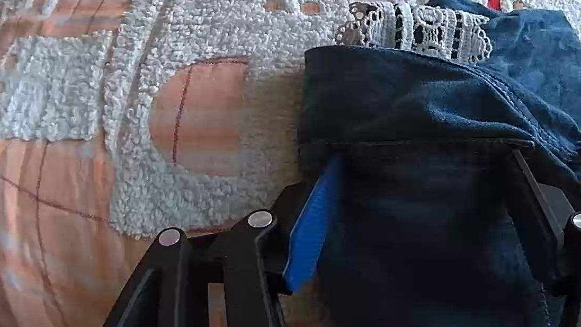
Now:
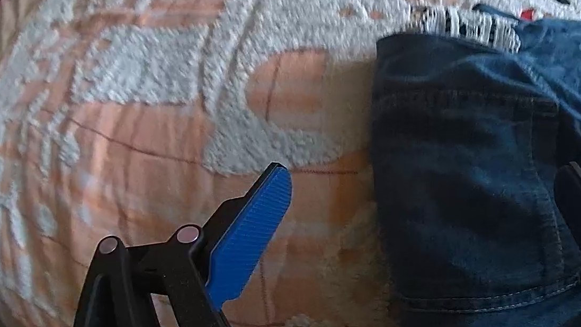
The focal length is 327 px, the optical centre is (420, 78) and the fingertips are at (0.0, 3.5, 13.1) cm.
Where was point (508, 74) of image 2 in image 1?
[472, 110]
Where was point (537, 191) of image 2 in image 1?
[518, 252]
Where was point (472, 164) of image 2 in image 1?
[430, 227]
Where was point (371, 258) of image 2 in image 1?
out of view
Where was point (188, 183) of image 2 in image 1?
[98, 246]
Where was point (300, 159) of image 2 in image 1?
[218, 215]
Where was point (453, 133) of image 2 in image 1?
[404, 191]
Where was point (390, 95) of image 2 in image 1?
[321, 140]
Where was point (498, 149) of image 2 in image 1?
[461, 204]
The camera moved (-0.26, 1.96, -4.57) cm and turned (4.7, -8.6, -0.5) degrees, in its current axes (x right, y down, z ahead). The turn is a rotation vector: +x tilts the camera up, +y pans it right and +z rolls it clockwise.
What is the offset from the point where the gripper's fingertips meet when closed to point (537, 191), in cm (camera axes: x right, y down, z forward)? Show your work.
Same point in image 1: (518, 252)
Lens distortion: too large to triangulate
Depth: about 12.5 cm
Right of the camera: about 4.9 cm
Down from the camera: about 4.7 cm
From the fingertips = (right, down, depth) - fingertips = (4.9, 4.7, 12.5) - (0.0, 3.5, 13.1) = (4.9, 1.2, -0.6) cm
Would closing now pinch that exact spot? maybe
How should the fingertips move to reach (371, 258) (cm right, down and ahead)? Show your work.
Same point in image 1: out of view, so can't triangulate
Depth: about 13.5 cm
Right of the camera: about -2.3 cm
Down from the camera: about 8.4 cm
From the fingertips = (right, down, depth) - fingertips = (-2.3, 8.4, 13.5) - (0.0, 3.5, 13.1) = (-2.3, 4.9, 0.4) cm
Would closing now pinch that exact spot? no
